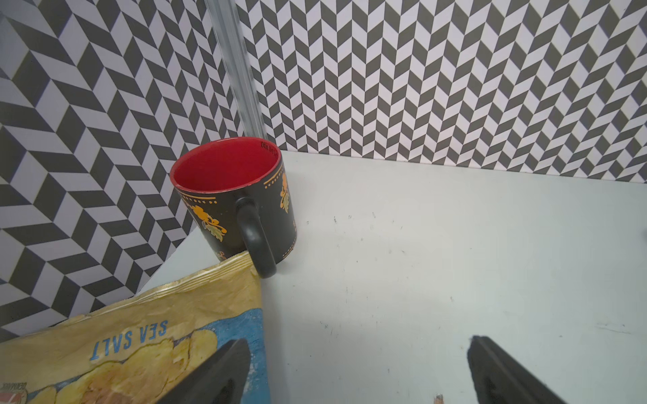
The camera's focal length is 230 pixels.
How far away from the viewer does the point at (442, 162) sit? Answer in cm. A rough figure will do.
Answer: Approx. 47 cm.
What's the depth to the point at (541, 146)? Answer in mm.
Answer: Approx. 407 mm.
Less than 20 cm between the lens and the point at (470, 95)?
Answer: No.
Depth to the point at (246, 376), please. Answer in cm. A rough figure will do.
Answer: Approx. 9 cm.
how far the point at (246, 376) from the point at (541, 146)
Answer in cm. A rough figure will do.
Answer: Approx. 54 cm.
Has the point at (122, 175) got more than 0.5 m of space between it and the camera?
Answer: No.
